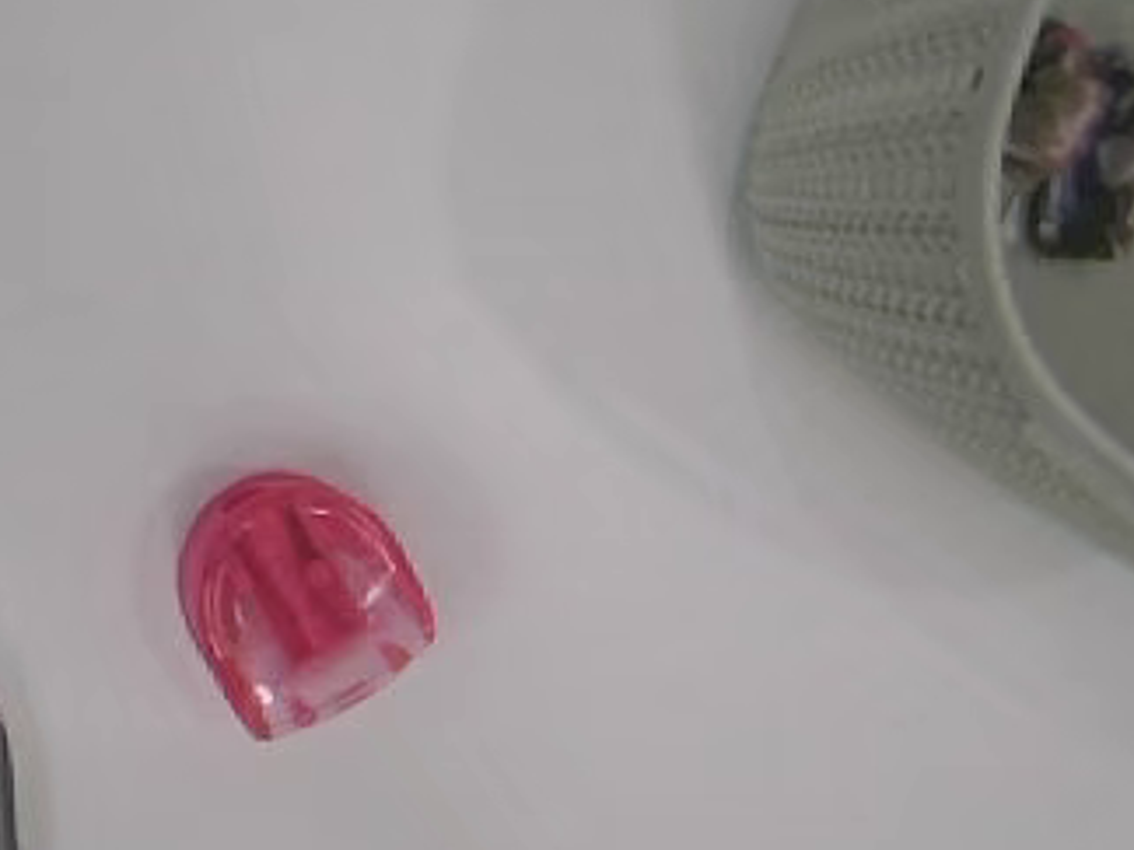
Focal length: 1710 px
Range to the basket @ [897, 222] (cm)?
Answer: I'd estimate 22.9 cm.
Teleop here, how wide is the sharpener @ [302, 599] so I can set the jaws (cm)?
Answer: 3.7 cm or so.
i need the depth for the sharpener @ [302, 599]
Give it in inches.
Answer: The sharpener @ [302, 599] sits about 10.9 in away.
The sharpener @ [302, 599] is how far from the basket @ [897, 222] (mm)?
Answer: Just about 107 mm.
